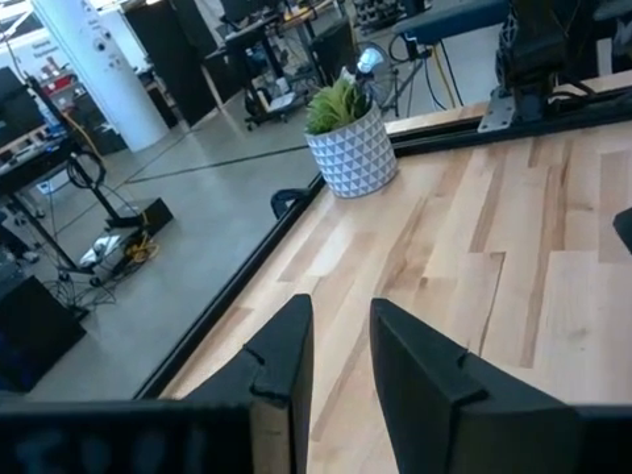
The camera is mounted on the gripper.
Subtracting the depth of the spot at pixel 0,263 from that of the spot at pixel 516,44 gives -2.26 m.
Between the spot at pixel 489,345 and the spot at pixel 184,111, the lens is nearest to the spot at pixel 489,345.
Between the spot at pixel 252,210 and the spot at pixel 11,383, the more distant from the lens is the spot at pixel 252,210.
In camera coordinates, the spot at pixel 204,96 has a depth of 5.28 m.
